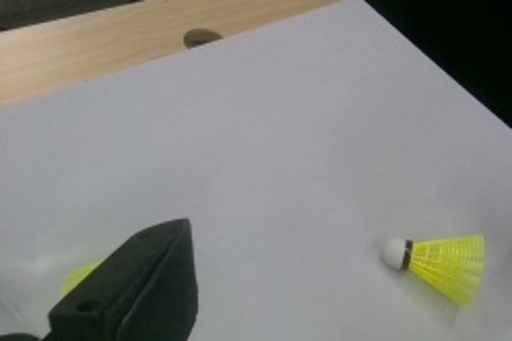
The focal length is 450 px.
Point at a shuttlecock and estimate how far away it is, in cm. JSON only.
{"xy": [446, 261], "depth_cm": 37.2}
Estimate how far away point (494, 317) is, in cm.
40.7
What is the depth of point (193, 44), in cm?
49.4
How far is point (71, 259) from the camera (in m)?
0.31
